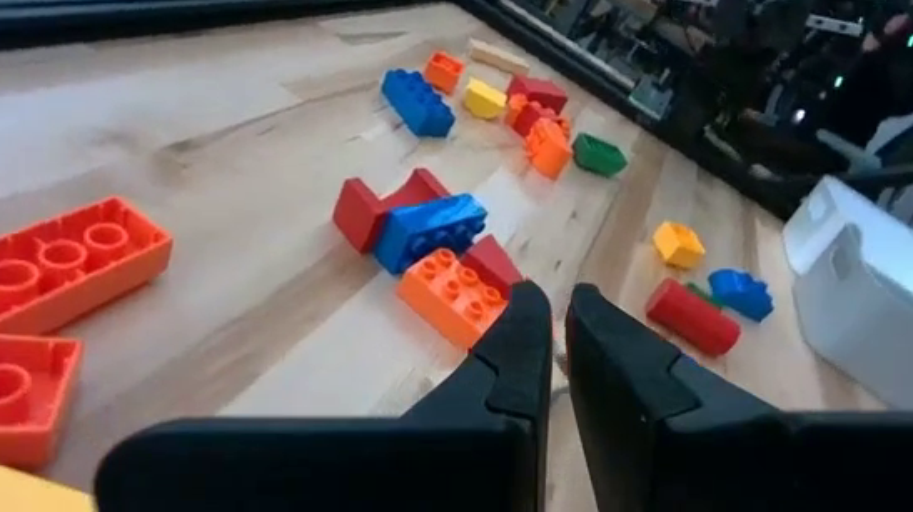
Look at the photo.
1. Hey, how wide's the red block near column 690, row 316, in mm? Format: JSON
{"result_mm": 30}
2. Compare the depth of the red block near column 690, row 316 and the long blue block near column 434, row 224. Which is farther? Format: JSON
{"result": "red block"}
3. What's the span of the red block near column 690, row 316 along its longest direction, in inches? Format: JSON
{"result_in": 2.6}
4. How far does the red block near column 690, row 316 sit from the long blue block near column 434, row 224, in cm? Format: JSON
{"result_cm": 19.7}
